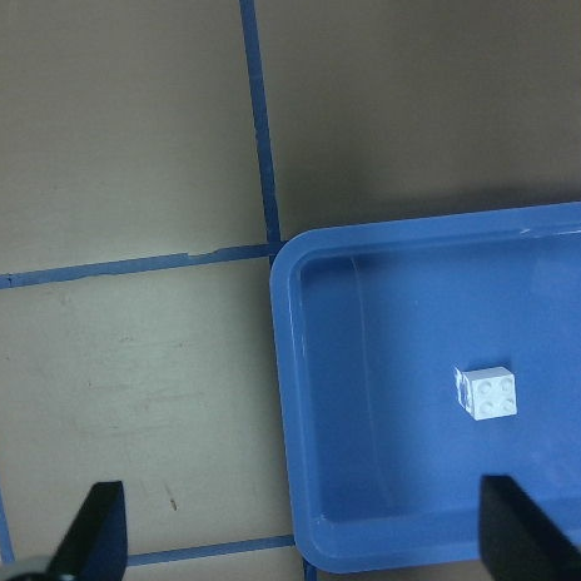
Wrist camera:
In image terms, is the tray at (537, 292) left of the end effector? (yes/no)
no
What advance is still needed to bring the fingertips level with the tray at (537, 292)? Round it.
28 centimeters
